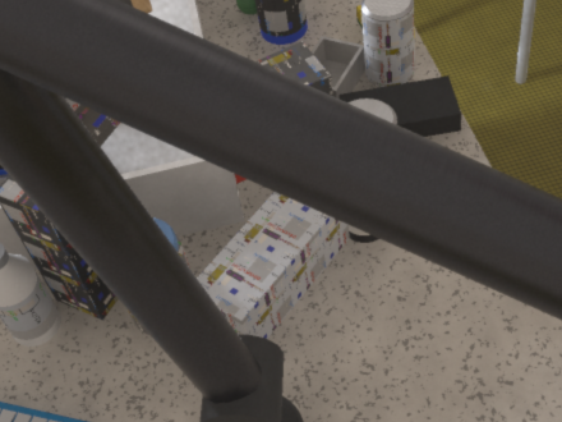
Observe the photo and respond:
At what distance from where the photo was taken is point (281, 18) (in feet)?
4.111

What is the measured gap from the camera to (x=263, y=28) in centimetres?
128.3

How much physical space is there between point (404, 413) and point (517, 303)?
0.182 meters

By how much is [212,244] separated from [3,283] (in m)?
0.258

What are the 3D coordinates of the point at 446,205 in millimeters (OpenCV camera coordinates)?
(80, -3, 428)

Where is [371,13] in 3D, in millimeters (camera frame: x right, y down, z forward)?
(113, -247, 1120)

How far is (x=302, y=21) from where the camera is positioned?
127.6 centimetres

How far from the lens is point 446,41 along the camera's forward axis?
247.6cm

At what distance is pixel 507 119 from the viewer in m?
2.264

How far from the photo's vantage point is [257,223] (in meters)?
0.989

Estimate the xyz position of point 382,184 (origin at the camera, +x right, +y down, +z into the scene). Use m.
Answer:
(0.049, -0.013, 0.428)

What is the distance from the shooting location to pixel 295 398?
93.1 centimetres

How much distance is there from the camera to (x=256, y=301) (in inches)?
36.36

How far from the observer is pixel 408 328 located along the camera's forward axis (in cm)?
96.8
